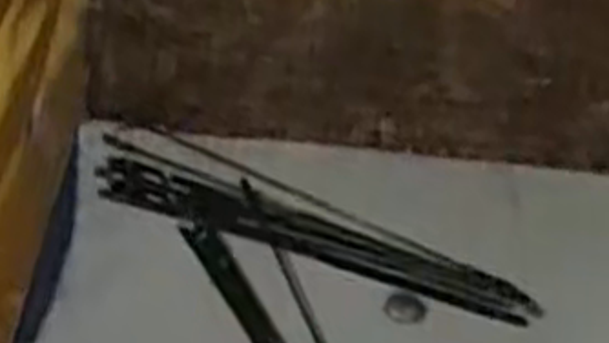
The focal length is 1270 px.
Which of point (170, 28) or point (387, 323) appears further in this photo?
point (170, 28)

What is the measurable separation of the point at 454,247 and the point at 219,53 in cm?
13.9

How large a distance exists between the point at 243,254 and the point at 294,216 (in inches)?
1.29

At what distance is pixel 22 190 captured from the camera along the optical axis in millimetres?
1010

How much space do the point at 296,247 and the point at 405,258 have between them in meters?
0.047

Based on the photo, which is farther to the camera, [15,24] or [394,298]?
[15,24]

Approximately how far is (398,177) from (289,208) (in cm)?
5.7

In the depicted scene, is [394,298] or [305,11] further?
[305,11]

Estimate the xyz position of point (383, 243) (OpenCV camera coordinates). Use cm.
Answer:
(3.4, 3.1, 54.4)

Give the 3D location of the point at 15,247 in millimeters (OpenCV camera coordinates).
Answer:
(-231, 60, 1013)

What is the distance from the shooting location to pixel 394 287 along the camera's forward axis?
0.525 meters

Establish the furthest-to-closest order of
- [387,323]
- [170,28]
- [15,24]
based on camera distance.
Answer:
[15,24], [170,28], [387,323]

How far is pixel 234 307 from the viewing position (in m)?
0.514

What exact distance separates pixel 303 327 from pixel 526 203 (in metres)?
0.130

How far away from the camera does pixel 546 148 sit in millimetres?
608

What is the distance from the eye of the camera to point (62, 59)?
4.544 feet

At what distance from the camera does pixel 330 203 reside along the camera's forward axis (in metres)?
0.561

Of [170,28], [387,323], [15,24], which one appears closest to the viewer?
[387,323]

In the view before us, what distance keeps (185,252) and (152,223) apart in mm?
21

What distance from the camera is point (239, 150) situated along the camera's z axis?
1.938 feet

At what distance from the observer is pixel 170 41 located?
0.572 metres

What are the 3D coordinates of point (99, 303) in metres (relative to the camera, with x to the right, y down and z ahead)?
(-0.081, 0.052, 0.499)

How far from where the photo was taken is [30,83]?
984 millimetres
